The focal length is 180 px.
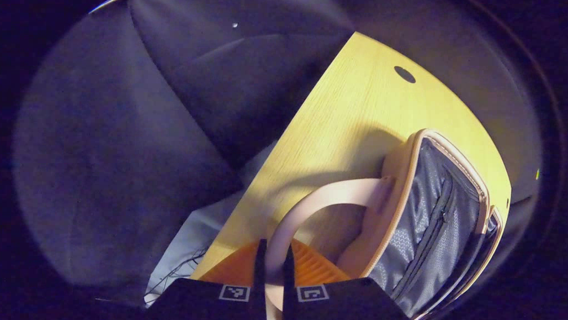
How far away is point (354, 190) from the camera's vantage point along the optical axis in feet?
0.418

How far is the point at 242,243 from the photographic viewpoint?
6.08 inches

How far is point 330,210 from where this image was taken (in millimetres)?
163

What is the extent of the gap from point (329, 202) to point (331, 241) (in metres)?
0.065

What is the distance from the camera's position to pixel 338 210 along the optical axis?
6.42 inches

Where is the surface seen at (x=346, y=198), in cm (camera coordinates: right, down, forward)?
(4.8, 3.3, 12.6)

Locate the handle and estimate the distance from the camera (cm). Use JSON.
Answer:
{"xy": [309, 203], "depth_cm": 12.0}

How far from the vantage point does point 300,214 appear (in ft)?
0.385

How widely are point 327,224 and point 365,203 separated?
48 millimetres

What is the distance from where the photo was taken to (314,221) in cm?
15.9

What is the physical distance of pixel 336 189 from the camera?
0.408 ft

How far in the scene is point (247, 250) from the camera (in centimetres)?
10.6

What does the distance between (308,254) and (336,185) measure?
0.059m

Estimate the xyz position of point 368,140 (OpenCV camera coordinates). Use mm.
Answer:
(105, -28, 201)
